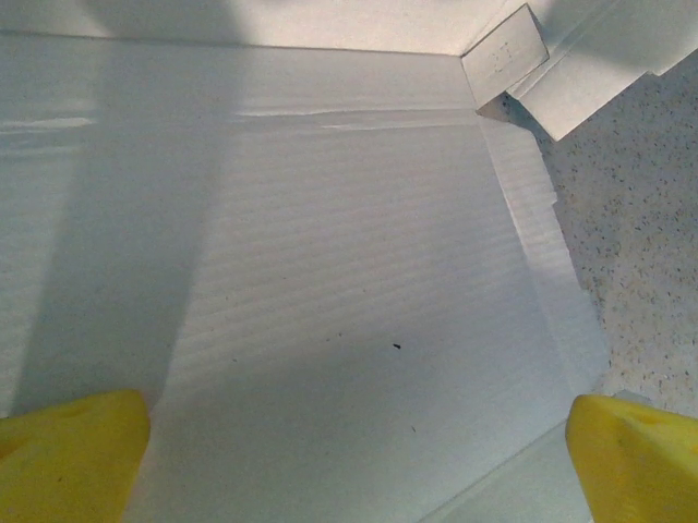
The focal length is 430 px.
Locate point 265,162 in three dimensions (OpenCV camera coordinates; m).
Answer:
(-0.025, -0.030, 0.129)

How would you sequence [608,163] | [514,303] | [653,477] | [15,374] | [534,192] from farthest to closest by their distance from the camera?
1. [608,163]
2. [534,192]
3. [514,303]
4. [15,374]
5. [653,477]

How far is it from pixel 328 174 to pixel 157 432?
0.088 metres

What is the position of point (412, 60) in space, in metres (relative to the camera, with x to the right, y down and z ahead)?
(0.026, -0.081, 0.171)

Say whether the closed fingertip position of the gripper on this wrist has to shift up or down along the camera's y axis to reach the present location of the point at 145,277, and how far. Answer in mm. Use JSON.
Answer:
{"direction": "up", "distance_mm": 30}

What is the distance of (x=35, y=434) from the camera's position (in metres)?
0.071

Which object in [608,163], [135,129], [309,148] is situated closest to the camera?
[135,129]

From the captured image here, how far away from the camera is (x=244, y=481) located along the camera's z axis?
0.345ft

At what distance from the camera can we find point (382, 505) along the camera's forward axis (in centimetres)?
12.0

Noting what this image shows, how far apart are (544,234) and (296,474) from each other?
0.459ft

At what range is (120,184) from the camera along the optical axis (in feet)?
0.355

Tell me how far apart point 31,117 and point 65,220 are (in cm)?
2.7

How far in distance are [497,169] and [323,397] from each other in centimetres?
12.0

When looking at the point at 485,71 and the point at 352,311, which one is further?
the point at 485,71

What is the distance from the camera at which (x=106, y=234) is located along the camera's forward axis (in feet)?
0.341

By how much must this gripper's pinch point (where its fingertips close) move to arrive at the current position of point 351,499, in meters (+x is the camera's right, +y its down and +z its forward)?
(0.000, 0.032, 0.024)

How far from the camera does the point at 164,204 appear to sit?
0.112 m

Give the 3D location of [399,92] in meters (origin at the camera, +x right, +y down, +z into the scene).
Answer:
(0.020, -0.065, 0.163)

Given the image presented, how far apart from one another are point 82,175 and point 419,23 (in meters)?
0.123

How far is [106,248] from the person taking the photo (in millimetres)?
103

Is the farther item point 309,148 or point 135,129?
point 309,148

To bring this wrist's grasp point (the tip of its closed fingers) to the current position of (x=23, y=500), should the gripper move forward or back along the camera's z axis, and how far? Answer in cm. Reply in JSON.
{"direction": "back", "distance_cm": 3.1}

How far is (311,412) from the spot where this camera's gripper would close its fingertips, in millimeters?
28

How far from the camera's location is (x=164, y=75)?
0.120 meters

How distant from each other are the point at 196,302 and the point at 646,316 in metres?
0.209

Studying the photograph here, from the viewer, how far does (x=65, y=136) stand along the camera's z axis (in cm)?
10.5
